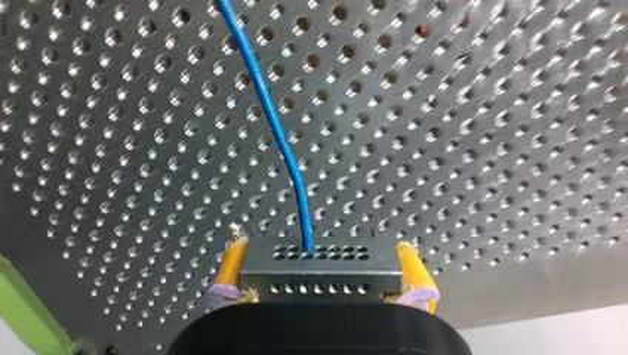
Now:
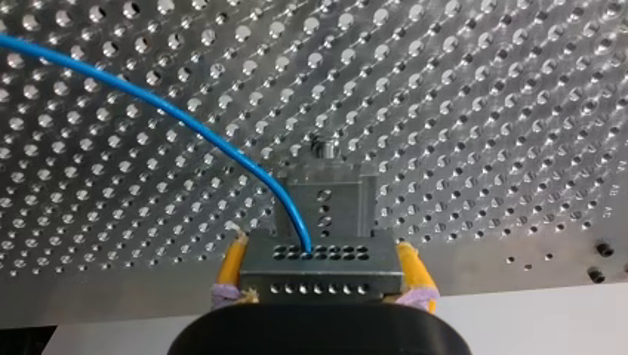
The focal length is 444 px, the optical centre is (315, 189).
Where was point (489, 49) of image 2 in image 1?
out of view
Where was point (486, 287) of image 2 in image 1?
out of view
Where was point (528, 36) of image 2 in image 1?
out of view
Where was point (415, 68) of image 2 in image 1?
out of view
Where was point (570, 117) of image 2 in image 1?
out of view
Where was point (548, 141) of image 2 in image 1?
out of view
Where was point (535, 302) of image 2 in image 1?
out of view
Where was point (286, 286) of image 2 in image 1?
moved
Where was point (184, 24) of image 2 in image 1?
out of view
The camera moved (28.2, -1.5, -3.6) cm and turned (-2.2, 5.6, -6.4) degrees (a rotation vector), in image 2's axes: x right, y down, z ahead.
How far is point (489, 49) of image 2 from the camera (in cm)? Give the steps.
Same point in image 1: out of view, so can't triangulate
Depth by eye ≈ 26.6 cm
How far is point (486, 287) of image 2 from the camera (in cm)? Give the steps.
Same point in image 1: out of view, so can't triangulate
Depth by eye ≈ 37.9 cm
